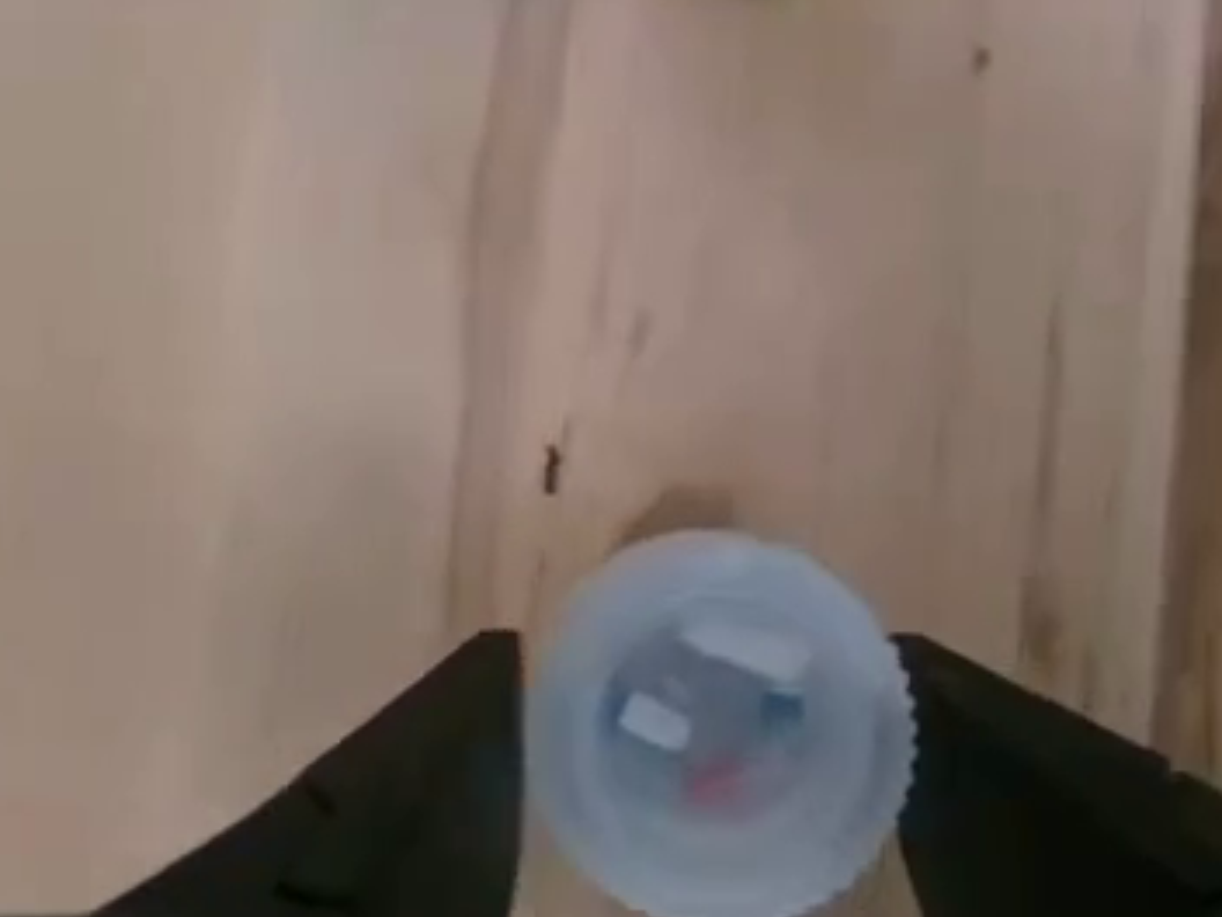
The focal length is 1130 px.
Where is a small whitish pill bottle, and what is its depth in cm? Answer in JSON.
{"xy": [720, 727], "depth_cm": 9.1}
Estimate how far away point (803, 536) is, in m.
0.156
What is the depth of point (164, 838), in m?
0.155
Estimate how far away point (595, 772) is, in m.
0.091
